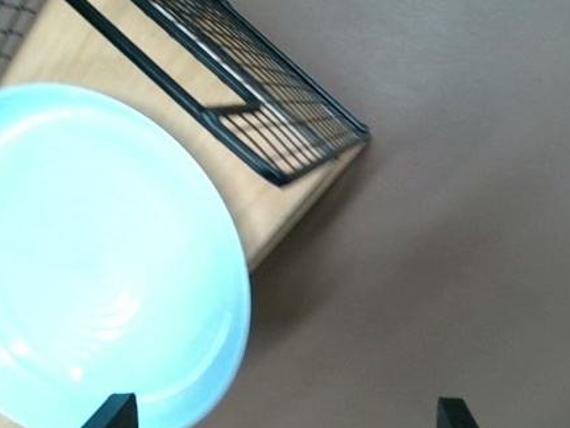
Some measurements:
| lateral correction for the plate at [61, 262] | left |
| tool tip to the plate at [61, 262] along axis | 10.9cm |
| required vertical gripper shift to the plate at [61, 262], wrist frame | up 2.7cm |
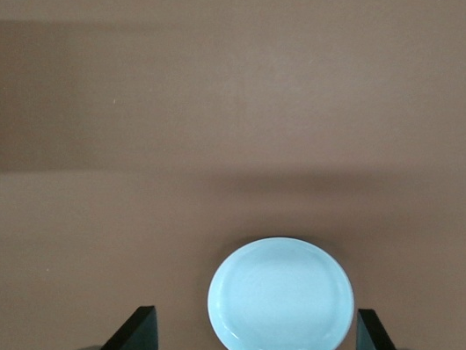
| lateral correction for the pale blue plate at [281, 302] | right |
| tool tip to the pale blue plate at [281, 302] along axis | 27.4cm |
